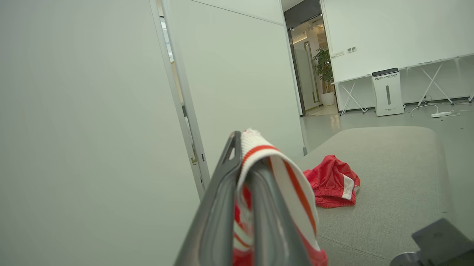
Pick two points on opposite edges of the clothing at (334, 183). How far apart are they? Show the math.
Actual span ≈ 13.7 cm
Opposite edges: (324, 158), (343, 206)
Apparent span = √((343 − 324)² + (206 − 158)²) = 52 px
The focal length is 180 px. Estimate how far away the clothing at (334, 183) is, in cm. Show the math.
Depth = focal length × actual span / apparent span = 180 × 13.7 / 52 = 47.4 cm
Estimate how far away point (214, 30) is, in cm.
92.9
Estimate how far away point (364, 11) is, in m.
2.950
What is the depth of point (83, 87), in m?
0.560
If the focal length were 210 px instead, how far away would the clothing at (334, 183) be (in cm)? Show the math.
Depth = focal length × actual span / apparent span = 210 × 13.7 / 52 = 55.3 cm
